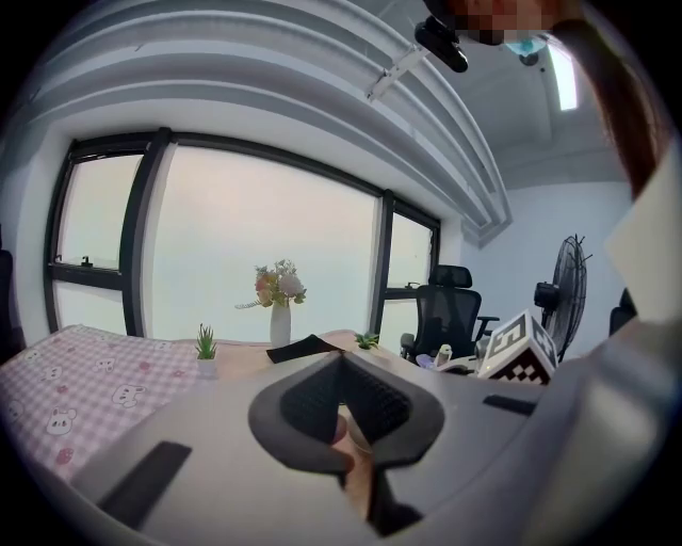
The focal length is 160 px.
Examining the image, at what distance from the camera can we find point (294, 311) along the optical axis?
1.04 meters

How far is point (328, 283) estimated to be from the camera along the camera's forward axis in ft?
3.80

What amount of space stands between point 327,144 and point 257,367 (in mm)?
1123

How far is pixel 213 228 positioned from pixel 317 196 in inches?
27.47

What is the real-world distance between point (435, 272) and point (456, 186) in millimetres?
969

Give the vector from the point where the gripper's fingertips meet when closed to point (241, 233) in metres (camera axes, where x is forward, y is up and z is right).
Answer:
(0.741, 0.287, -0.594)

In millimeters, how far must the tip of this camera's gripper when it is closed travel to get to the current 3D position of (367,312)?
1280

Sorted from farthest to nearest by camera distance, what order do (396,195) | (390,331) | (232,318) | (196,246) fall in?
(390,331) → (396,195) → (232,318) → (196,246)

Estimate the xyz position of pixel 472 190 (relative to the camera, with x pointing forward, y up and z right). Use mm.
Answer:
(1286, 854, 1374)

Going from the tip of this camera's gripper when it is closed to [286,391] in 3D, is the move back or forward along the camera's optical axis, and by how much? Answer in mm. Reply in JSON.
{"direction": "back", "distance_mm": 52}

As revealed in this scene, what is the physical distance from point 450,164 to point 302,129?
118.2 centimetres

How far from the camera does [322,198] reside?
3.575 ft

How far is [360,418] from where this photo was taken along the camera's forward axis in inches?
3.28

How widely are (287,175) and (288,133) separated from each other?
28.1 cm

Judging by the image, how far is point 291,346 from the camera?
21.16 inches

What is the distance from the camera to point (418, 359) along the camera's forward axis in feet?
3.42

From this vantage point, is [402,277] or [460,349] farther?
[402,277]

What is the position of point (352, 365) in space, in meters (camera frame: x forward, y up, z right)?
(0.093, -0.059, 0.007)

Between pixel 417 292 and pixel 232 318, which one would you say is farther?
pixel 417 292

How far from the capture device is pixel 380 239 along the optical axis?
4.263ft

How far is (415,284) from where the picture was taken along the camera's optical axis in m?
1.64

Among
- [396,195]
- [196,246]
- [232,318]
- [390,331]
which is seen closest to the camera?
[196,246]

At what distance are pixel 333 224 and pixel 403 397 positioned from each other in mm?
1163

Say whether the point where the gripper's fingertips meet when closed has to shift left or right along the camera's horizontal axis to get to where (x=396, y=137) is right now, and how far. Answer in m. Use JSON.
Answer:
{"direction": "right", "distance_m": 0.385}

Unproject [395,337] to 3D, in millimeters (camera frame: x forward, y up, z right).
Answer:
(1546, -675, 573)

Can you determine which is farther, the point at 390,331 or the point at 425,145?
the point at 390,331

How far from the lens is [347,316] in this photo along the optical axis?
1261mm
